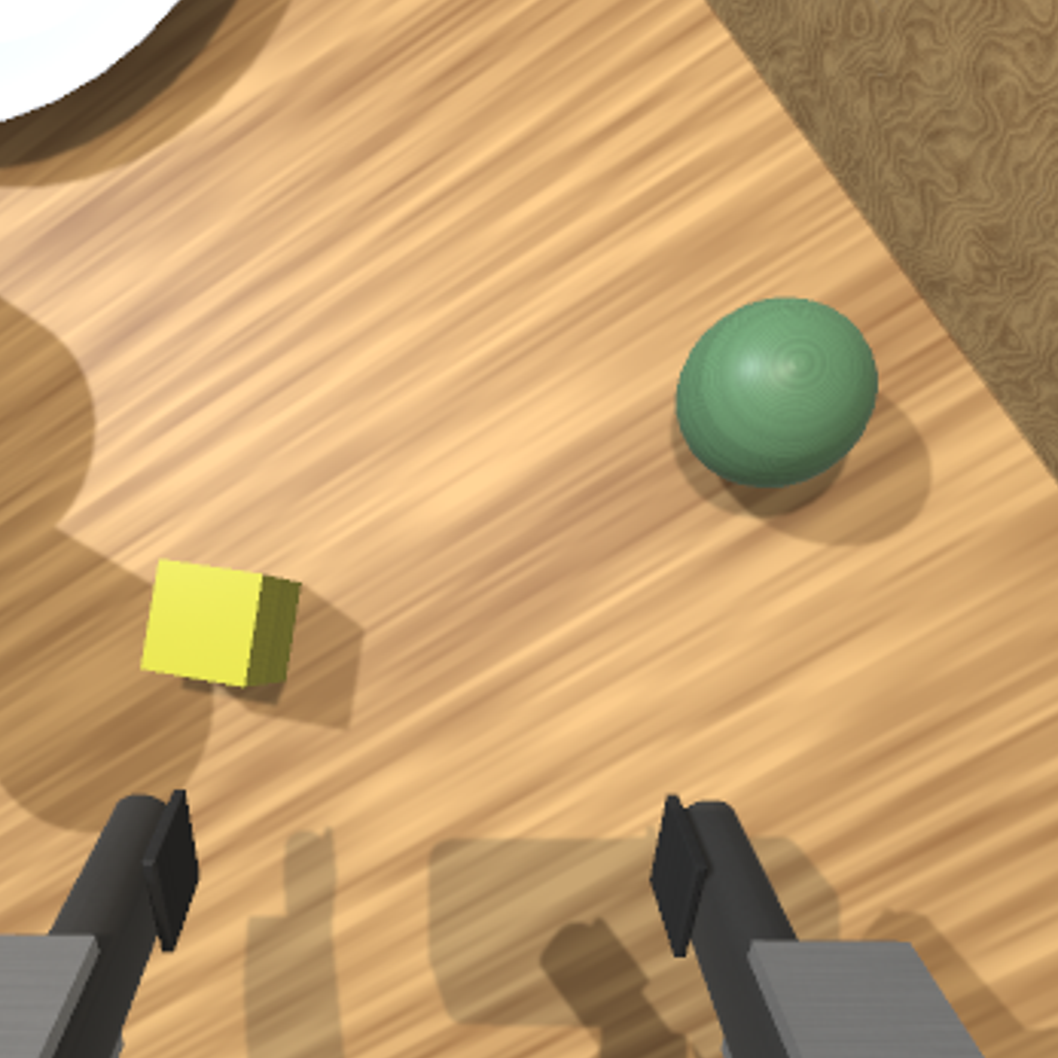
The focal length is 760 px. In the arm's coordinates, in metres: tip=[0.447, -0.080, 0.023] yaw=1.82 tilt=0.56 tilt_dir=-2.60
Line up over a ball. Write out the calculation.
Ball: pixel (775, 391)
Where the gripper would land: (482, 756)
Error right in the picture ≈ 0.066 m
Error up in the picture ≈ 0.083 m
Picture right, in the arm's axes = (cos(yaw), sin(yaw)) = (cos(1.82), sin(1.82)) = (-0.247, 0.969)
Picture up, in the arm's axes = (-sin(yaw), cos(yaw)) = (-0.969, -0.247)
Move = error right × picture right + error up × picture up = 0.066 × (-0.247, 0.969) + 0.083 × (-0.969, -0.247) = (-0.097, 0.043) m
Goal = tip + move = (0.447, -0.080) + (-0.097, 0.043) = (0.350, -0.037) m
Distance to move = √((-0.097)² + 0.043²) = 0.106 m
Already lined up (within 0.02 m)? 0.106 ≥ 0.02, so no
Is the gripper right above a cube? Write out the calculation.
Cube: pixel (221, 623)
Where the gripper would land: (482, 756)
Error right in the picture ≈ -0.062 m
Error up in the picture ≈ 0.034 m
Picture right, in the arm's axes = (cos(yaw), sin(yaw)) = (cos(1.82), sin(1.82)) = (-0.247, 0.969)
Picture up, in the arm's axes = (-sin(yaw), cos(yaw)) = (-0.969, -0.247)
Move = error right × picture right + error up × picture up = -0.062 × (-0.247, 0.969) + 0.034 × (-0.969, -0.247) = (-0.018, -0.068) m
Goal = tip + move = (0.447, -0.080) + (-0.018, -0.068) = (0.429, -0.148) m
Distance to move = √((-0.018)² + (-0.068)²) = 0.070 m
Lined up (within 0.02 m)? 0.070 ≥ 0.02, so no
